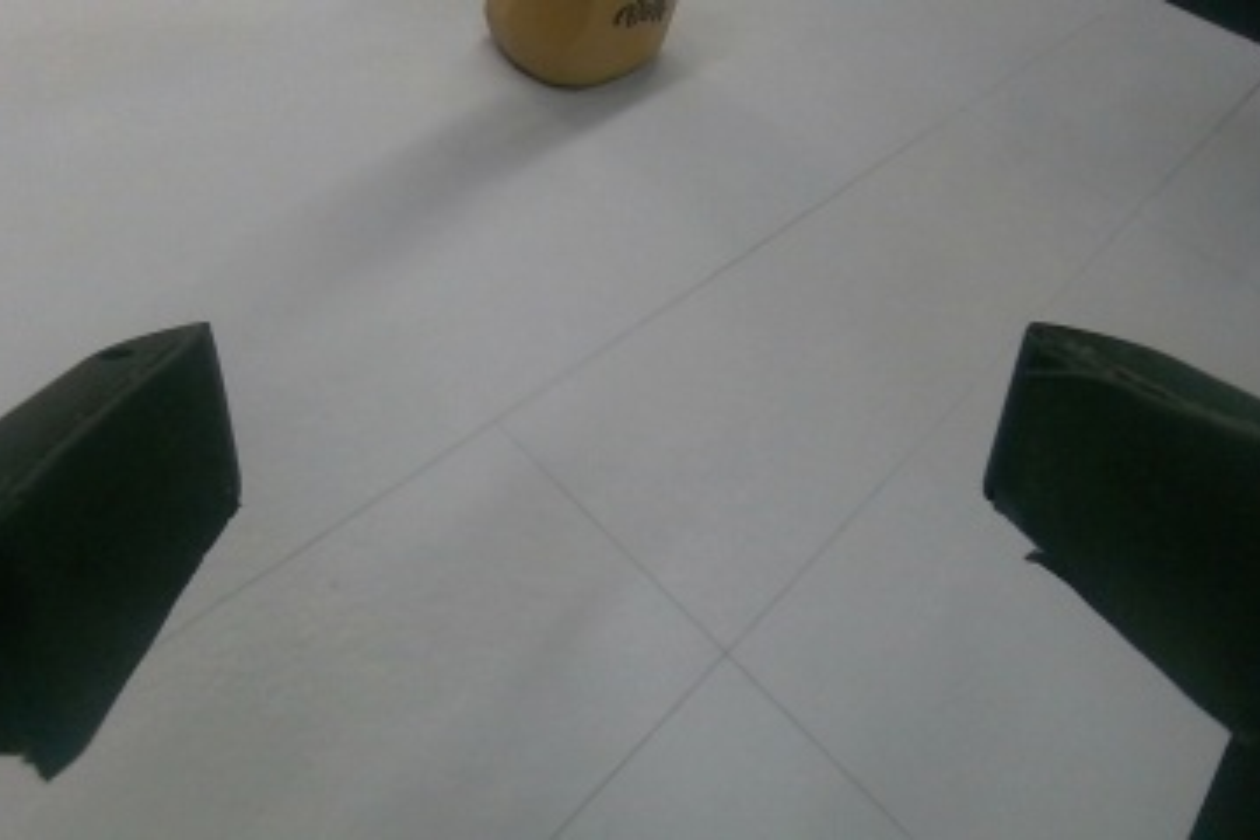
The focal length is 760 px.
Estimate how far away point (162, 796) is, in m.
0.160
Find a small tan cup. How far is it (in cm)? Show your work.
Location: (575, 43)
Opposite edges: (498, 43), (659, 43)
Apparent size = 659 − 498 = 161 px
Actual size ≈ 7.1 cm
Distance = focal length × actual size / apparent size = 760 × 7.1 / 161 = 33.5 cm
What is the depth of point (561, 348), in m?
0.250
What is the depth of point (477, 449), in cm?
22.2
